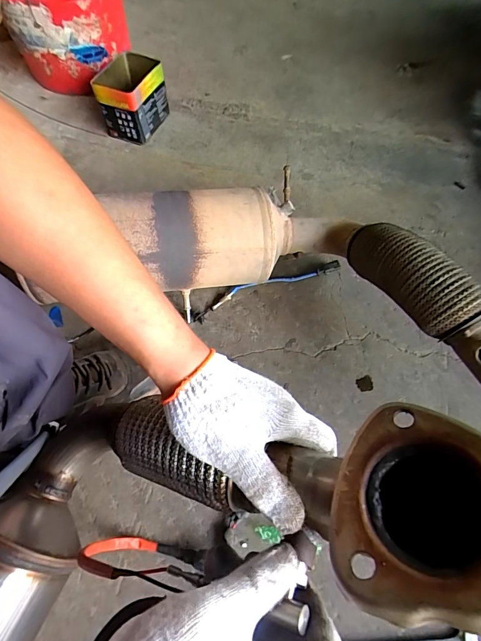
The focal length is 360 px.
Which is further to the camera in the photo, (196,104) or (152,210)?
(196,104)

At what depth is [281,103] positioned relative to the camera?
0.792 metres

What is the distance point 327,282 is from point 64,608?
1.871ft

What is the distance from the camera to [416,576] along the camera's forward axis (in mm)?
169

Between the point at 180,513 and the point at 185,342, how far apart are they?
30.4 cm

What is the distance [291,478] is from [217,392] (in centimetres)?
8.2

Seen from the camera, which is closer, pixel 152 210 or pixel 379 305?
pixel 152 210

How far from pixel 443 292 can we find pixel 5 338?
445 mm

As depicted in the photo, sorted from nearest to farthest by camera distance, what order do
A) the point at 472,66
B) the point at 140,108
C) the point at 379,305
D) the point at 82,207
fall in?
the point at 82,207
the point at 379,305
the point at 140,108
the point at 472,66

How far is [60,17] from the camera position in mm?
695

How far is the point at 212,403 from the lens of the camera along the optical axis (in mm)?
254

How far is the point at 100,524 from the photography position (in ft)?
1.489

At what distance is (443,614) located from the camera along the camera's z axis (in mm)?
160

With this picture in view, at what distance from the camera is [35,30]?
69.2 centimetres

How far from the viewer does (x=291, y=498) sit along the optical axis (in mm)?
242

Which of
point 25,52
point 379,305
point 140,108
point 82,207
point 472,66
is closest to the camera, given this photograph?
point 82,207

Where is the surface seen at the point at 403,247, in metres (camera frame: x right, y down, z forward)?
(0.206, -0.093, 0.448)

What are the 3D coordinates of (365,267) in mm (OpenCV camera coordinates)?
(171, -72, 488)

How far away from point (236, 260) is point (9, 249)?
11.66 inches

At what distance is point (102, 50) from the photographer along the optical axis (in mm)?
728

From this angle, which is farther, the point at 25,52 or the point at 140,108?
the point at 25,52

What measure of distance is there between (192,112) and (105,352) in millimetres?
577

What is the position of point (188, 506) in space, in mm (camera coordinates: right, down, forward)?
(-68, 242, 462)
